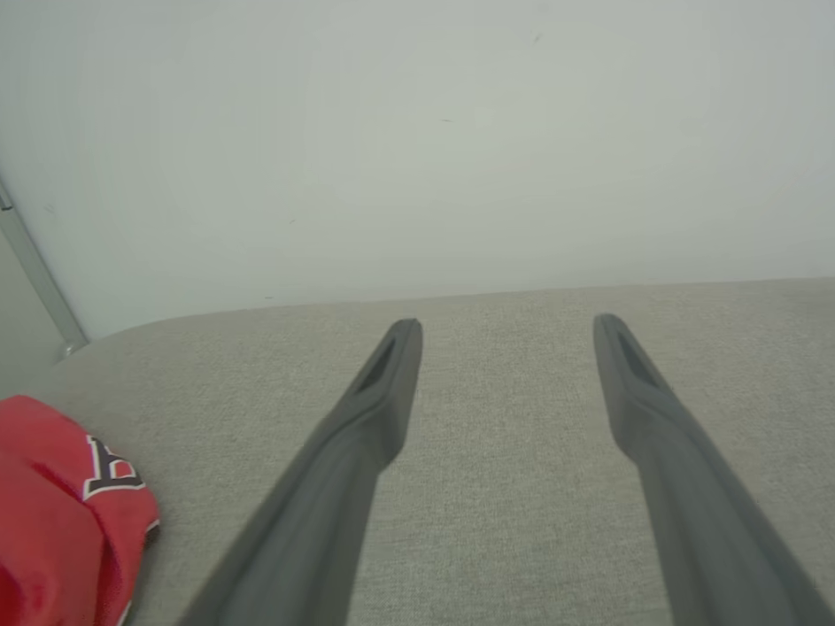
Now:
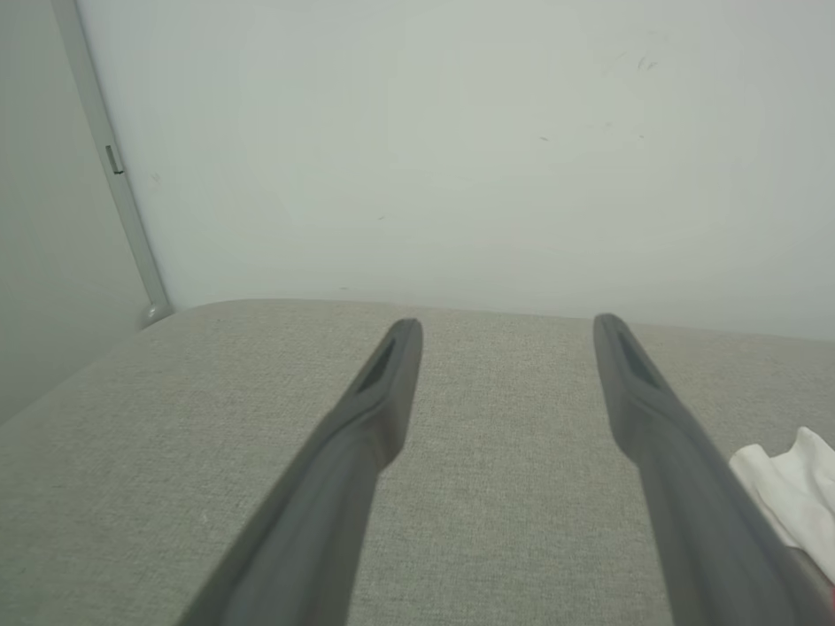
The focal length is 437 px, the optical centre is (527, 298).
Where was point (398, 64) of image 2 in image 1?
[285, 58]
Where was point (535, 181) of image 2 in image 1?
[444, 162]
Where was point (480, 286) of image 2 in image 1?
[407, 274]
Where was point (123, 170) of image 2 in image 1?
[11, 205]
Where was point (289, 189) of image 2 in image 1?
[191, 201]
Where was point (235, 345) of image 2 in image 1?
[148, 363]
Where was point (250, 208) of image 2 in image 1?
[153, 226]
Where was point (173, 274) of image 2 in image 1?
[85, 307]
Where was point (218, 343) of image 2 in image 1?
[129, 363]
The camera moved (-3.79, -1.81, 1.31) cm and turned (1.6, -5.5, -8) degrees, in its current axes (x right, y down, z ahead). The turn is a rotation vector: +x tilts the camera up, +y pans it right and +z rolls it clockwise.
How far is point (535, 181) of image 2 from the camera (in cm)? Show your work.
Match in image 1: (444, 162)
Lens distortion: small
Without the rotation = (444, 162) rotated by (-1.6, 5.5, 8) degrees = (506, 170)
Parallax in x = 506 - 535 = -29 px
Pixels from centre = 506 - 527 = -21 px
Depth = (focal length * move right - pixels from centre * move ahead) / parallax = (437 * (-3.79) - (-21) * 1.31) / (-29) = (-1656.23 - (-27.51)) / (-29) = -1628.72 / (-29) = 56.2 cm
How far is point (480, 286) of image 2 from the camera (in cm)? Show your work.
Match in image 1: (407, 274)
Lens distortion: small
Without the rotation = (407, 274) rotated by (-1.6, 5.5, 8) degrees = (455, 273)
Parallax in x = 455 - 480 = -25 px
Pixels from centre = 455 - 527 = -72 px
Depth = (focal length * move right - pixels from centre * move ahead) / parallax = (437 * (-3.79) - (-72) * 1.31) / (-25) = (-1656.23 - (-94.32)) / (-25) = -1561.91 / (-25) = 62.5 cm
